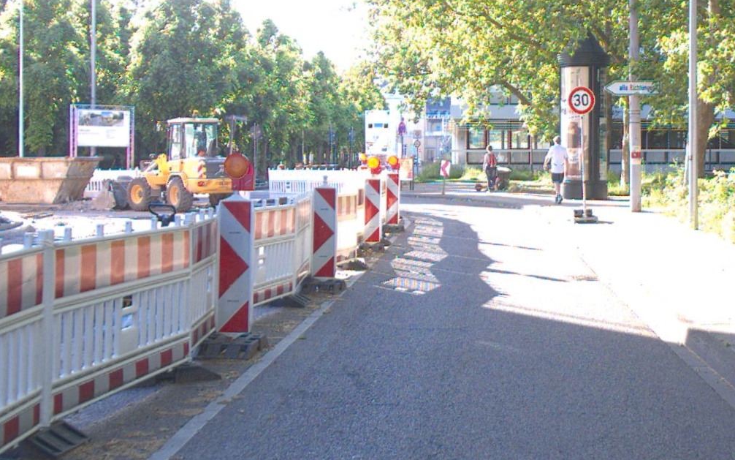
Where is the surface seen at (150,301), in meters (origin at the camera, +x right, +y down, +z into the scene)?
(-1.37, 0.43, 7.75)

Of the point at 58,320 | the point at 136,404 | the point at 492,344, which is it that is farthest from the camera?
the point at 492,344

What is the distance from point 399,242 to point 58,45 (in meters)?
40.4

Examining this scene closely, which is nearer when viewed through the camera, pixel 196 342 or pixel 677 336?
pixel 196 342

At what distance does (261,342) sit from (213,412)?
220 cm

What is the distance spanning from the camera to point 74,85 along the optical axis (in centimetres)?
5874

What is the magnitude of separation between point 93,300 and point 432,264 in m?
11.3

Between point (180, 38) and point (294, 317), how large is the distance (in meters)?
45.0

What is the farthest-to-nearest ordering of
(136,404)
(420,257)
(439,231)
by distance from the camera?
(439,231), (420,257), (136,404)

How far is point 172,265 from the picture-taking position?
8.04 meters

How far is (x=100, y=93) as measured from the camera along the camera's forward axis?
64185mm

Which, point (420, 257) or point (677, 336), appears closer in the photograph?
point (677, 336)

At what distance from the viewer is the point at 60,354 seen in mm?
6555

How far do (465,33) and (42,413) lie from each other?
1506 inches

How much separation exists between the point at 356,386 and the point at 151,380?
1.38m

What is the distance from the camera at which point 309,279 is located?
14.5m

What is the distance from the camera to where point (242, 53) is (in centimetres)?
6523

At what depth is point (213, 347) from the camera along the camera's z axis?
9420mm

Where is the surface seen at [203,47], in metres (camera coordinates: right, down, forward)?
(-7.66, -8.16, 55.97)

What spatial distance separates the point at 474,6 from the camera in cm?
3727

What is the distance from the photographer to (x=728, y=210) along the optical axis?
2149 centimetres

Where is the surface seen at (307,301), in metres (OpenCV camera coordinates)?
(-0.62, 0.72, 12.72)
